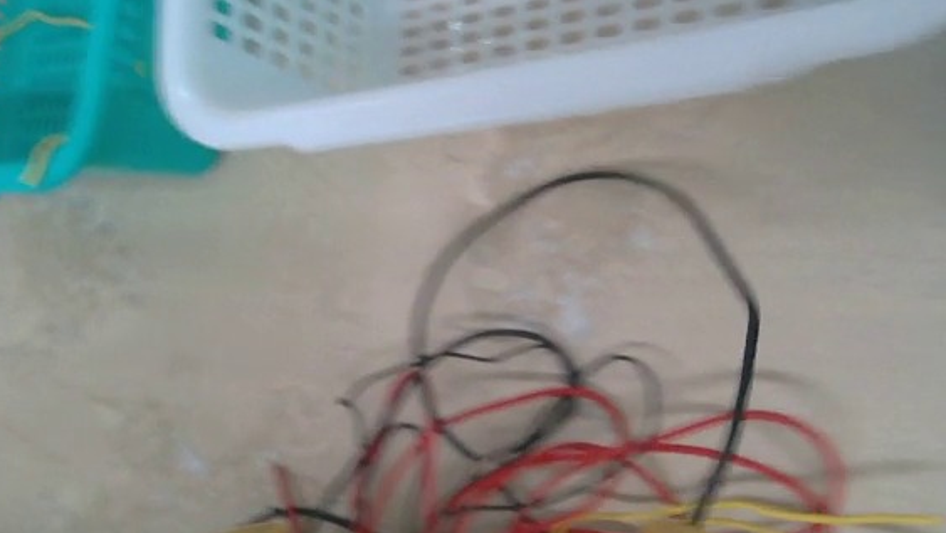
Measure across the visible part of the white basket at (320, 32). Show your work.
Physical span ≈ 24.1 cm
Edges: (160, 32), (930, 32)
Span in pixels = 930 - 160 = 770 px
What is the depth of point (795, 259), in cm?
24.7
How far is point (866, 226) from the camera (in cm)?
23.9
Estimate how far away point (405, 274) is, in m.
0.32
